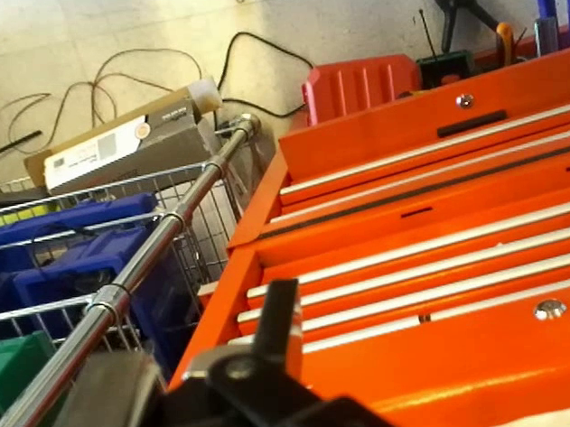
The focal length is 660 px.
**Question:** Please compute the straight-line distance between the spot at pixel 230,89 and the spot at pixel 422,143. I need it in cm.
**Answer:** 59.3 centimeters

**Question:** Please compute the straight-line distance between the spot at pixel 561,145 and the spot at pixel 338,94. I need it in cm.
**Answer:** 50.1 centimeters

**Question:** Please compute the straight-line distance between the spot at pixel 502,297 and the spot at pixel 529,218. I need it in cm.
**Answer:** 14.2 centimeters

**Question:** depth of the spot at pixel 422,143
I need it in cm.
**Answer:** 93.1 centimeters

**Question:** Could you check if the spot at pixel 561,145 is closer to the camera than 100 centimeters? Reply YES or NO.
**Answer:** YES

**Question:** I'm trying to figure out if the spot at pixel 338,94 or the spot at pixel 502,297 is closer to the camera. Which?
**Answer:** the spot at pixel 502,297

**Question:** In this image, which is closer: the spot at pixel 529,218 or the spot at pixel 24,44?
**Answer:** the spot at pixel 529,218

